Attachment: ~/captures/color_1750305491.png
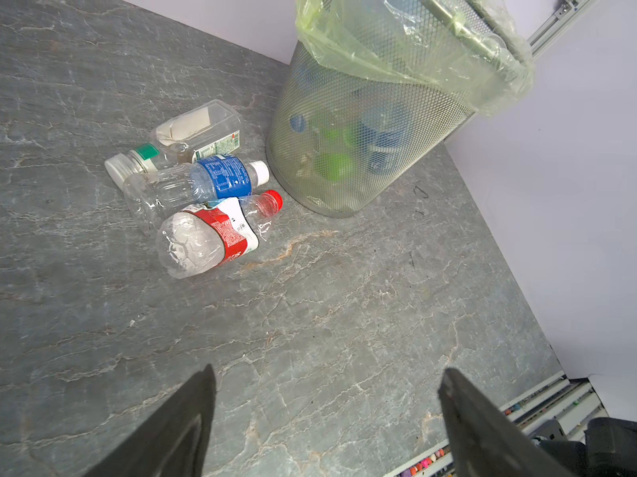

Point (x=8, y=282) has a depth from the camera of 0.234m.
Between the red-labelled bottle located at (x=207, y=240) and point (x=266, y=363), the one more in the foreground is the red-labelled bottle located at (x=207, y=240).
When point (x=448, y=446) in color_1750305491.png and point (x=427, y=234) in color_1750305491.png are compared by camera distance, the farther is point (x=427, y=234) in color_1750305491.png.
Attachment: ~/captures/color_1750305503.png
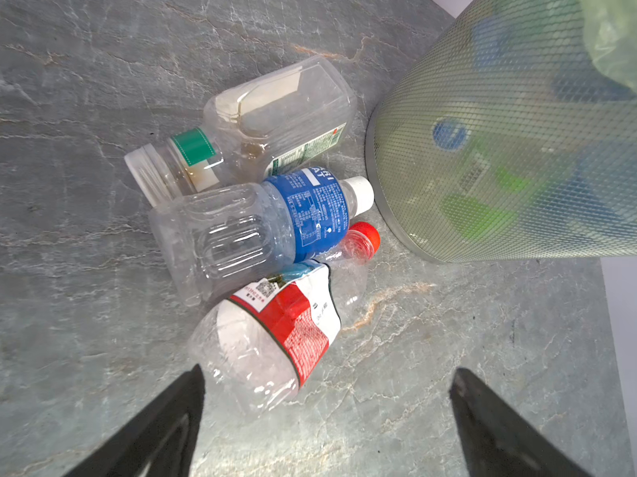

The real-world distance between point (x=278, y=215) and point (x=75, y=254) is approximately 0.130m.
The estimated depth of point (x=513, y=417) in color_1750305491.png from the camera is 0.453m.
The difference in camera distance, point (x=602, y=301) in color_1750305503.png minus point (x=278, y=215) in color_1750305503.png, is 0.364m.
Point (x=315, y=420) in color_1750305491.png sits 0.300m from the camera.
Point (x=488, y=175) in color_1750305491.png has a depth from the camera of 0.799m.
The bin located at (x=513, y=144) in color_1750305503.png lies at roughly 0.169m from the camera.
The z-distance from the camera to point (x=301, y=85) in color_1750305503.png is 0.201m.
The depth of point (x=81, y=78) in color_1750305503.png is 0.186m.
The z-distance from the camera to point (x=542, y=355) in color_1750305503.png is 0.397m.
